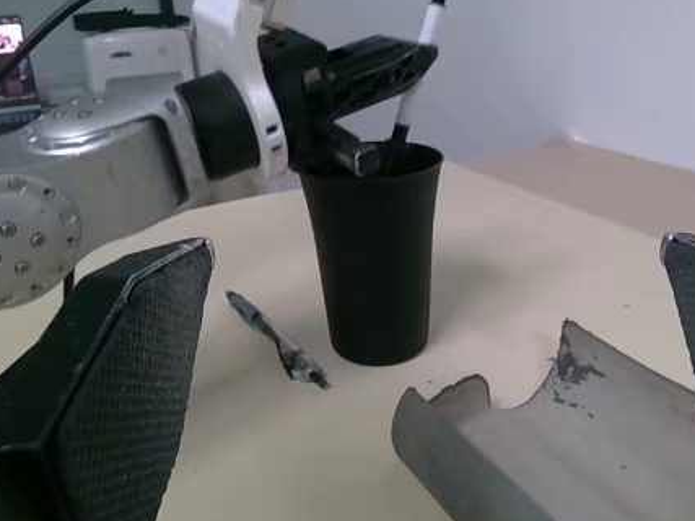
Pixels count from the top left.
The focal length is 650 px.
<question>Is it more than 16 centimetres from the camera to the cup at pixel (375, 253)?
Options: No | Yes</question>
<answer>Yes</answer>
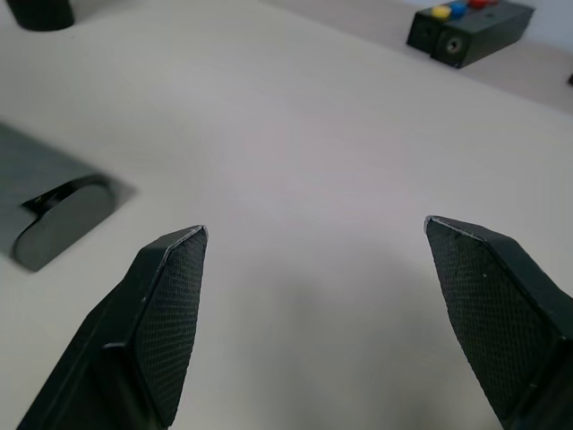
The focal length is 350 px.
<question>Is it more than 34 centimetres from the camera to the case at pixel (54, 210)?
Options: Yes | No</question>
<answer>No</answer>
